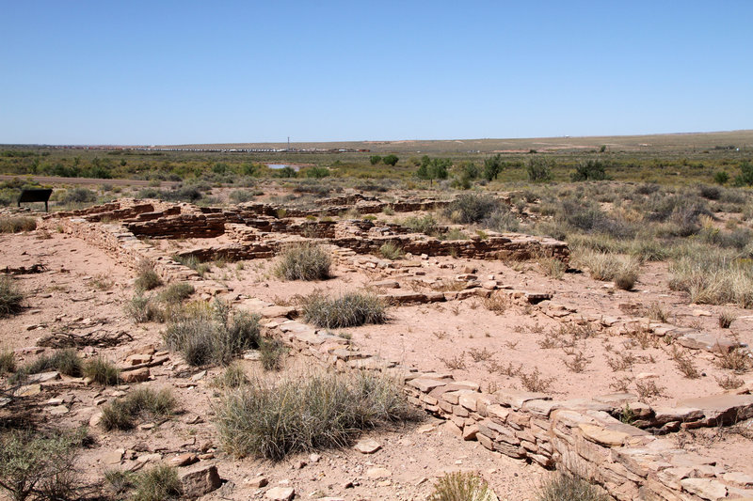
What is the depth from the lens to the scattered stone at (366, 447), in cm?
422.7
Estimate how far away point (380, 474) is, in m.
3.854
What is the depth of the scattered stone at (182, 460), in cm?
395.3
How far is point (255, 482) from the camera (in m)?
3.707
